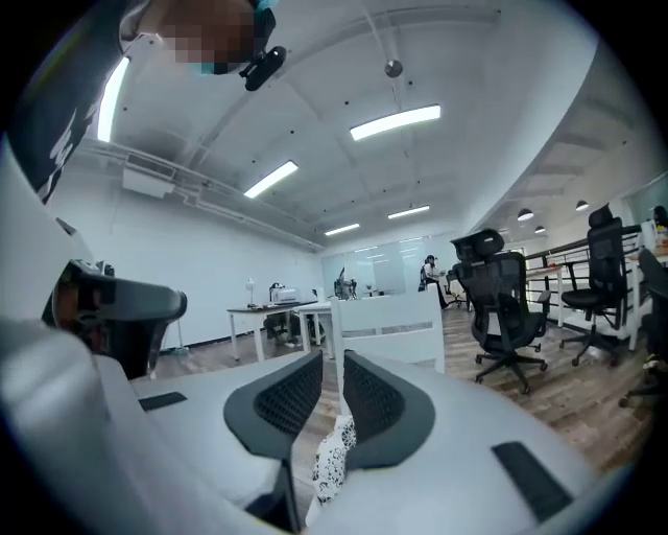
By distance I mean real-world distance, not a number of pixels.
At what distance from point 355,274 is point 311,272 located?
1.66m

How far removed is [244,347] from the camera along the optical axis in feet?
8.34

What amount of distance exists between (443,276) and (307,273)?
4.71 m

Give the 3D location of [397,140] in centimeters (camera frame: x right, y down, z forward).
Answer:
(127.7, -265.2, 254.9)

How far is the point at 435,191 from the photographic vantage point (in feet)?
14.29

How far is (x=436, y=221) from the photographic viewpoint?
4782 mm

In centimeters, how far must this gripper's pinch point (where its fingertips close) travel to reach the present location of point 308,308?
144.9

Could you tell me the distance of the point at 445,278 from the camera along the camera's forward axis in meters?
4.54

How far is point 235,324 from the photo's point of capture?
10.870 feet

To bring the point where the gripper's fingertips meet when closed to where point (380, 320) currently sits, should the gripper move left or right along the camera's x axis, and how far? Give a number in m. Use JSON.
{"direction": "right", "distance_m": 0.150}

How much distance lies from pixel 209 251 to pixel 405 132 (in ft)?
15.68

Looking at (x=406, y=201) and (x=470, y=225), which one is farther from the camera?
(x=406, y=201)

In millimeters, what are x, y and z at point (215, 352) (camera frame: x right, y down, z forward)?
(-2059, 1422, 2160)

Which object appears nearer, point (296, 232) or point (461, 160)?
point (461, 160)

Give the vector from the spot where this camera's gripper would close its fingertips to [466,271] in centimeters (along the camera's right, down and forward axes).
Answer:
(86.6, -4.9, 74.8)

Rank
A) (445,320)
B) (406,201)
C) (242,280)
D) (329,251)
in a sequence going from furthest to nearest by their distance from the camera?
(329,251)
(406,201)
(242,280)
(445,320)

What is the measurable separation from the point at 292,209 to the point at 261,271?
7.378ft

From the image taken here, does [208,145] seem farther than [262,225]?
No

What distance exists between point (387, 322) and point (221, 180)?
4297 millimetres

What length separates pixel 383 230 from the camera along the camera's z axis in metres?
5.53

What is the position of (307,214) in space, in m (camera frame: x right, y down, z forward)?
(-0.970, -1.995, 5.406)

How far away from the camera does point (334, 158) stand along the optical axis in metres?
3.00

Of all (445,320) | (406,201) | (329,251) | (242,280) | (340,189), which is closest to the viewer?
(445,320)

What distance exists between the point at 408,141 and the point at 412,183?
162.8 cm

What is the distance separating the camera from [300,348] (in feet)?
8.03

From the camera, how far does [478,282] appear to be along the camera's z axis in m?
0.78

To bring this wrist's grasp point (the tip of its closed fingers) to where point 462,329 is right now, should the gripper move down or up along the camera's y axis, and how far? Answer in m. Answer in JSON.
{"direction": "down", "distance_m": 0.871}
